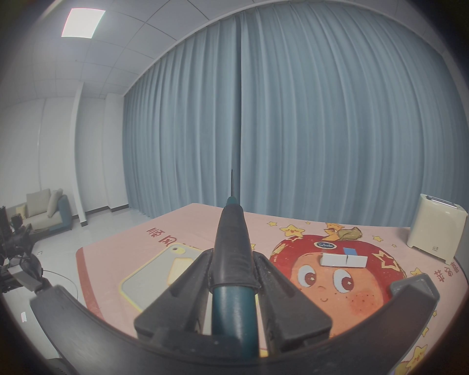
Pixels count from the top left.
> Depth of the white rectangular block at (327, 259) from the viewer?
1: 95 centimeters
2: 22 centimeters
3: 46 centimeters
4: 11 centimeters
2
